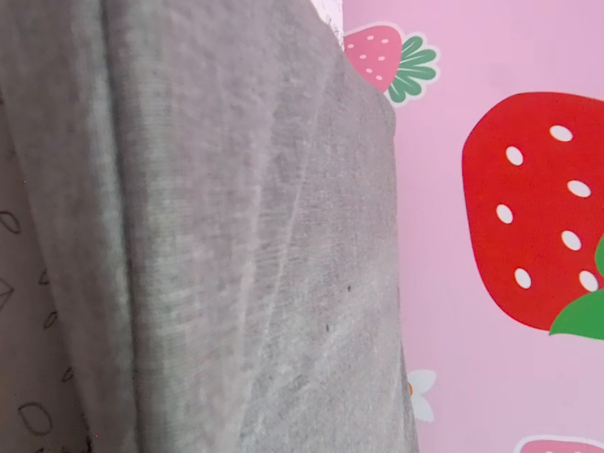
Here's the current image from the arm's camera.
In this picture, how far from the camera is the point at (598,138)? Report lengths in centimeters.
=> The depth is 43.2 centimeters.
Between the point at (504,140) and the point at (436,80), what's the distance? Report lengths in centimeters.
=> approx 7.3 centimeters
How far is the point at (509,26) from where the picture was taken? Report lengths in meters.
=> It's about 0.447 meters away.
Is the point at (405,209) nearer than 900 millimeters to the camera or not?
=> Yes
